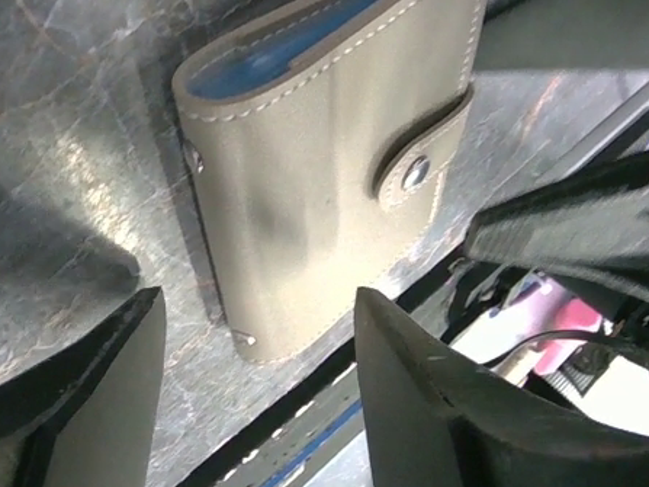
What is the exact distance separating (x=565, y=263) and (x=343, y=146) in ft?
0.189

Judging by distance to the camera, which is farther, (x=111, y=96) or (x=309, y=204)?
(x=309, y=204)

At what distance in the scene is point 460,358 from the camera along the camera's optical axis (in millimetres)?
103

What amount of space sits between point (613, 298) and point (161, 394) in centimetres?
28.9

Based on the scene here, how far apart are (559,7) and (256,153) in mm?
98

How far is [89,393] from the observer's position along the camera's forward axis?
82 millimetres

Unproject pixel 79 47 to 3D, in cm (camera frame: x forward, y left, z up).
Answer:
(9.5, 3.9, 3.1)

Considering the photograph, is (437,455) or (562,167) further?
(562,167)

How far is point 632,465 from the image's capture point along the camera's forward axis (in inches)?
1.73

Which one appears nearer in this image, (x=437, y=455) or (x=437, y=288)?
(x=437, y=455)

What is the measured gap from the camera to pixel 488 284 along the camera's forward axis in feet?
1.223

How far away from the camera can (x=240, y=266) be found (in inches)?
5.69

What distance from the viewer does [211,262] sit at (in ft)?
0.535

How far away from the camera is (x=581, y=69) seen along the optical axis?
7.17 inches

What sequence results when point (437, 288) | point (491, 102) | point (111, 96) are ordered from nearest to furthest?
1. point (111, 96)
2. point (491, 102)
3. point (437, 288)

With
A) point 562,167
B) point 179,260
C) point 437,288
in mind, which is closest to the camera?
point 179,260

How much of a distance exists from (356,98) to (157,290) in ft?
0.197

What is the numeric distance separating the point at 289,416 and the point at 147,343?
0.639 ft

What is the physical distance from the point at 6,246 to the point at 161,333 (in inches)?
1.55

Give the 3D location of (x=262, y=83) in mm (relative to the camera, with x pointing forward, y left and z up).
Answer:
(109, 11, 28)

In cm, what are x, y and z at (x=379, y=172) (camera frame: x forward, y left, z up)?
(15.5, -1.3, 1.7)

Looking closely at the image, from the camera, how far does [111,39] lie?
0.098m

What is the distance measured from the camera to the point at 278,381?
0.841 feet
